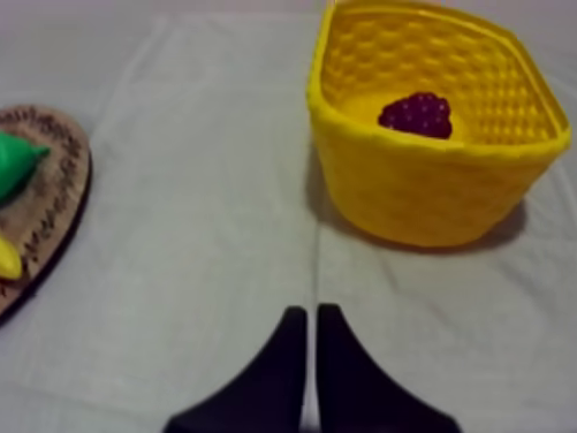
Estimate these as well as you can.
Estimate the camera's range to the yellow basket located at [425, 190].
25.6 centimeters.

Compute the depth of pixel [479, 268] in camera coordinates.
30.1 centimeters.

How far into the scene is pixel [532, 403], counting from the camera?
23.1 centimeters.

Estimate how far from the lens pixel [55, 39] is.
57.6 centimeters.

Pixel [546, 357] and pixel [514, 38]: which of them is farther from the lens?
Pixel [514, 38].

I want the one farther from the camera, pixel [212, 30] or pixel [272, 114].
Pixel [212, 30].

